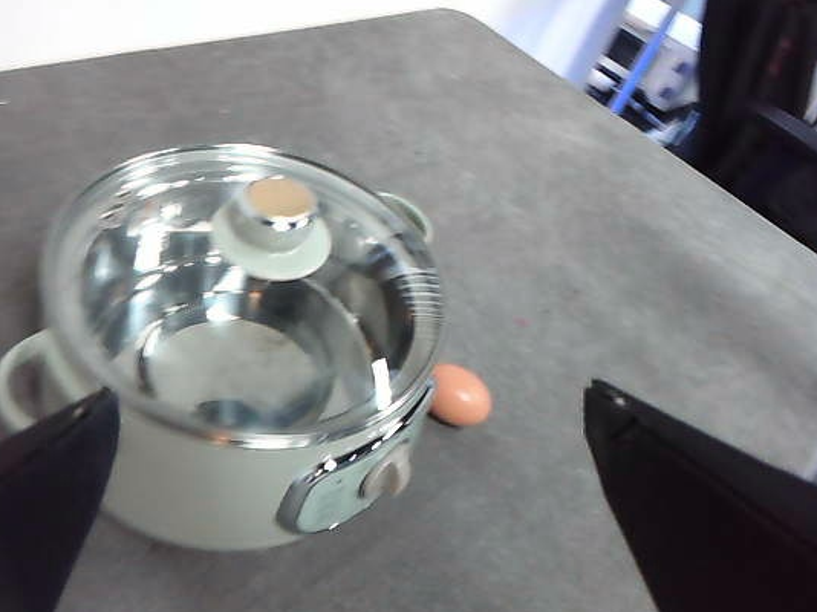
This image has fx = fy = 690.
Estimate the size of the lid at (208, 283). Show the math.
Physical size: about 23.2 cm
Endpoints: (50, 237), (433, 350)
Size in pixels = sqrt((433 - 50)^2 + (350 - 237)^2) = 399 px
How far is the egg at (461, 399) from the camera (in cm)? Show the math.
Physical size: about 4.4 cm
Endpoints: (459, 426), (464, 368)
Size in pixels = sqrt((464 - 459)^2 + (426 - 368)^2) = 58 px
Distance from the camera = focal length * physical size / size in pixels = 690 * 4.4 / 58 = 52.3 cm
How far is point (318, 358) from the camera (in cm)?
51.5
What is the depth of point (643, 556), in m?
0.11
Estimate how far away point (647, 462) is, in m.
0.11
